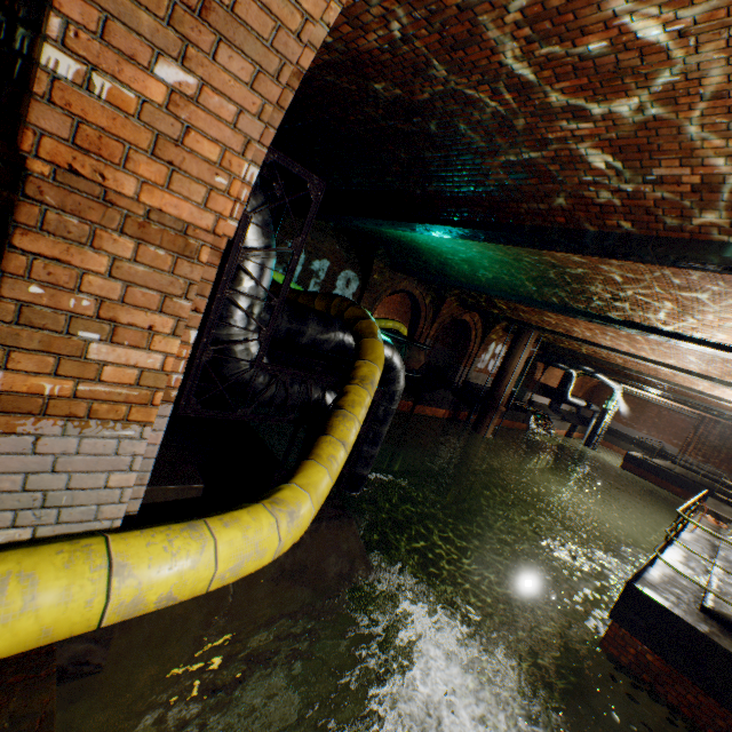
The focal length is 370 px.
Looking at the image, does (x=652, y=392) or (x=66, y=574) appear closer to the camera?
(x=66, y=574)

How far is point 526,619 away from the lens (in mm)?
12227

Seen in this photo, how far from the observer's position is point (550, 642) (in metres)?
11.3

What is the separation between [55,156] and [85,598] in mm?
1758

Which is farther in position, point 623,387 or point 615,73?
point 623,387

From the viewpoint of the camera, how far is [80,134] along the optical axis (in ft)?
4.27

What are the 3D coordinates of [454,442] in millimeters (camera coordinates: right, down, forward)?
(5048, 4332, 20844)

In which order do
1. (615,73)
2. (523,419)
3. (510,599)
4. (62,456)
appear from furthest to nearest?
(523,419) > (510,599) > (615,73) > (62,456)

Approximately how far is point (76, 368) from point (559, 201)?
5.17 meters

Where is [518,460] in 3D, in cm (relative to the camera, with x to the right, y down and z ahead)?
(1156, 715, 2772)

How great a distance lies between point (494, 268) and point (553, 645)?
448 inches

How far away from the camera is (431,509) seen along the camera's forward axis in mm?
17266

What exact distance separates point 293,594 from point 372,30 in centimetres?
489

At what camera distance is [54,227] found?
54.3 inches

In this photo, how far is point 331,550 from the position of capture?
141 inches

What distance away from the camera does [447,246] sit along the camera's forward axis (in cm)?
971

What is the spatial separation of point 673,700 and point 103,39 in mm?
8942

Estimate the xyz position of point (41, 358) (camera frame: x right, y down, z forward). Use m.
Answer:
(-1.33, -0.03, 1.50)

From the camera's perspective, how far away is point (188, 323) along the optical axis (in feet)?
6.77

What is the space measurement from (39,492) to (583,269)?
849 cm

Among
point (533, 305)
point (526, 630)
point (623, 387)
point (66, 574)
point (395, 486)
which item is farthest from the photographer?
point (623, 387)

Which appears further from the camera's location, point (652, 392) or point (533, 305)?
point (652, 392)

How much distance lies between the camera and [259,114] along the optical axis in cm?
154
